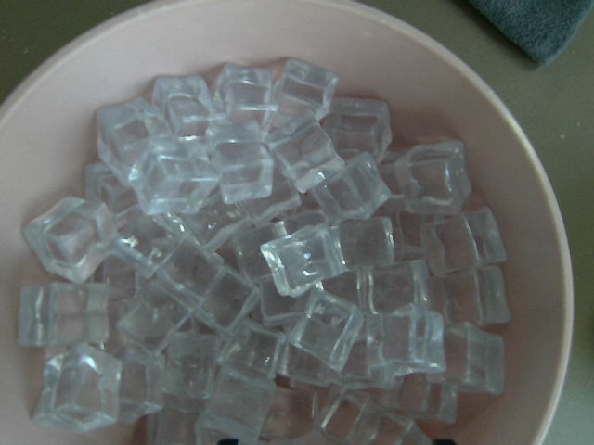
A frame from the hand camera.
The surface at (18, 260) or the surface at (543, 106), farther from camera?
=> surface at (543, 106)
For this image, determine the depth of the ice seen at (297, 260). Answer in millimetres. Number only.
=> 172
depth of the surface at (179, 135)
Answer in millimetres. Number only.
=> 163
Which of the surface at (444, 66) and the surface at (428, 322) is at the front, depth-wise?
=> surface at (444, 66)
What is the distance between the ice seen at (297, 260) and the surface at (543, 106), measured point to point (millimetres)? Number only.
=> 187
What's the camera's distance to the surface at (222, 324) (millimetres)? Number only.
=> 178
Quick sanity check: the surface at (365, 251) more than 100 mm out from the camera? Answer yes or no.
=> Yes.
